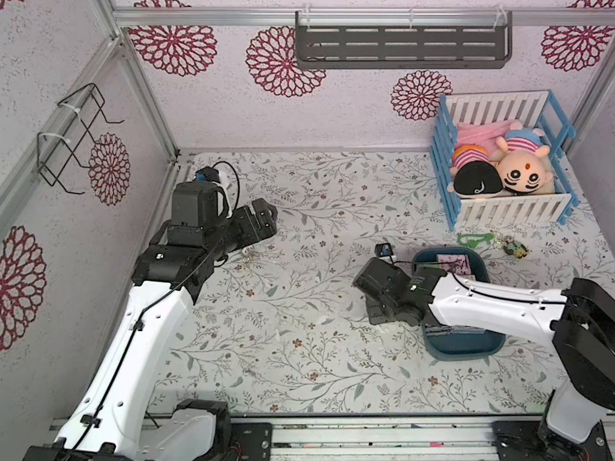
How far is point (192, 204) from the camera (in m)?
0.561
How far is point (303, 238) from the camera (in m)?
1.047
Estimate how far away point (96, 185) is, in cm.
92.6
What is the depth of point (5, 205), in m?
0.643
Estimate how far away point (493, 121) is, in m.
1.143
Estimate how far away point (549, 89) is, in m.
1.109
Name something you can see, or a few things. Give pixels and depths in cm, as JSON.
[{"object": "sloth figure keychain", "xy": [516, 249], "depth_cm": 100.9}, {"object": "peach face plush doll", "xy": [520, 155], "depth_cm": 104.2}, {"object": "pink plush doll", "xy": [478, 140], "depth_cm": 113.9}, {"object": "blue white toy crib", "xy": [541, 109], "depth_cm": 112.6}, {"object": "black-haired plush doll", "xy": [476, 176], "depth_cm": 101.6}]
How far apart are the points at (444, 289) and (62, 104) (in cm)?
78.1
